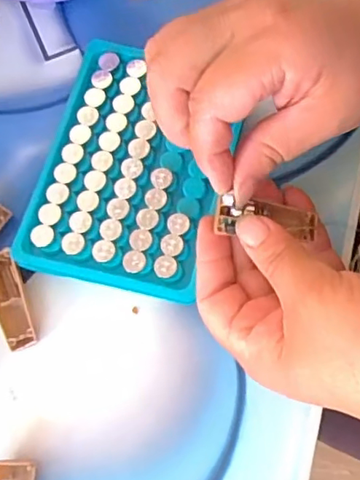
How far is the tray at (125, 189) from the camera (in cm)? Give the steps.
Edge pixels: (135, 48), (85, 282)
Physical span ≈ 12.8 cm
Apparent span = √((135 - 85)² + (282 - 48)²) = 239 px
Focal length ≈ 540 px
Distance from the camera = focal length × physical span / apparent span = 540 × 12.8 / 239 = 28.9 cm
